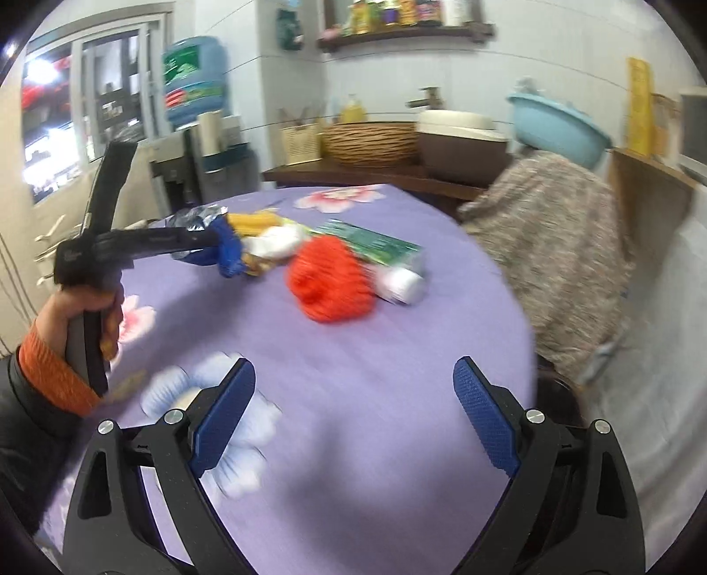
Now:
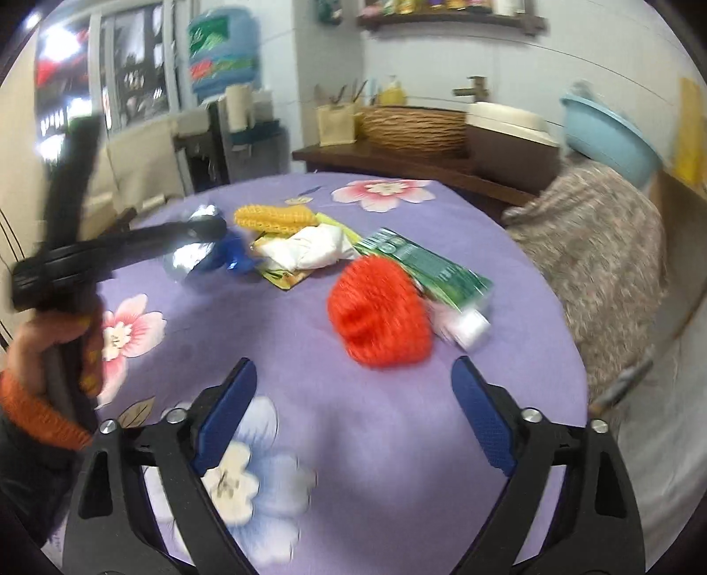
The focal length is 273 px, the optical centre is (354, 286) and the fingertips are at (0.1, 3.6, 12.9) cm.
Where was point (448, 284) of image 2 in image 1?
[381, 250]
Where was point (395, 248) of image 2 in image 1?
[340, 231]
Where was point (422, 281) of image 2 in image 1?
[359, 251]
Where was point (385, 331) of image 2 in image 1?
[331, 290]
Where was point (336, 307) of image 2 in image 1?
[291, 275]
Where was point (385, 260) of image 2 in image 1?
[329, 237]
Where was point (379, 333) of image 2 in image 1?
[326, 293]
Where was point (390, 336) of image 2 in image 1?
[335, 295]
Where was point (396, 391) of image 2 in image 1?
[344, 340]
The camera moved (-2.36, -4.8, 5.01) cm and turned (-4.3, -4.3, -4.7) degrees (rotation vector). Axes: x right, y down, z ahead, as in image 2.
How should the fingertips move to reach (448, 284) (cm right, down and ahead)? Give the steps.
In image 1: (381, 250)
Lens distortion: small
Corrected for the turn = (381, 250) rotated by (4.3, 4.3, 4.7) degrees = (406, 232)
Parallax in y = 232 − 284 = -52 px
Pixels from centre = 232 − 286 = -54 px
Depth = (focal length × move down − pixels from centre × move ahead) ÷ parallax = (273 × (-4.8) − (-54) × 5.01) ÷ (-52) = (-1310.4 − (-270.54)) ÷ (-52) = -1039.86 ÷ (-52) = 20.0 cm
Right of the camera ≈ 7.2 cm
Down from the camera ≈ -0.2 cm
From the fingertips = (right, down, depth) − fingertips = (7.2, -0.2, 20.0) − (0.1, 3.6, 12.9) = (7.1, -3.8, 7.1) cm
Is that point where the fingertips would close? no
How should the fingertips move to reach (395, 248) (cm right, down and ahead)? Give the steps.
In image 1: (340, 231)
Lens distortion: small
Corrected for the turn = (340, 231) rotated by (4.3, 4.3, 4.7) degrees = (366, 209)
Parallax in y = 209 − 248 = -39 px
Pixels from centre = 209 − 286 = -77 px
Depth = (focal length × move down − pixels from centre × move ahead) ÷ parallax = (273 × (-4.8) − (-77) × 5.01) ÷ (-39) = (-1310.4 − (-385.77)) ÷ (-39) = -924.63 ÷ (-39) = 23.7 cm
Right of the camera = (x − centre x) × depth ÷ focal length = (395 − 354) × 23.7 ÷ 273 = 3.6 cm
Down from the camera = (y − centre y) × depth ÷ focal length = (248 − 286) × 23.7 ÷ 273 = -3.3 cm
From the fingertips = (right, down, depth) − fingertips = (3.6, -3.3, 23.7) − (0.1, 3.6, 12.9) = (3.5, -6.9, 10.8) cm
Is that point where the fingertips would close? no
